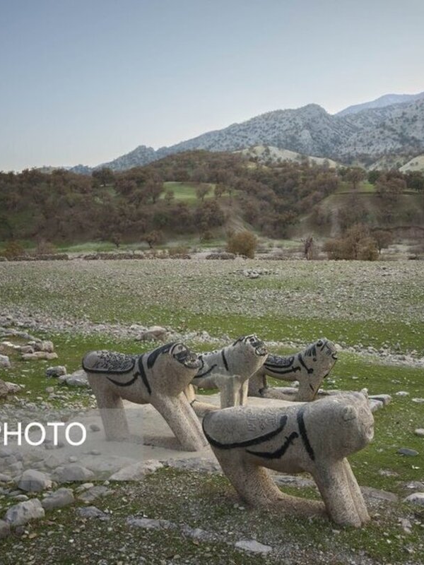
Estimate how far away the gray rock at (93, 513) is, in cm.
627.7
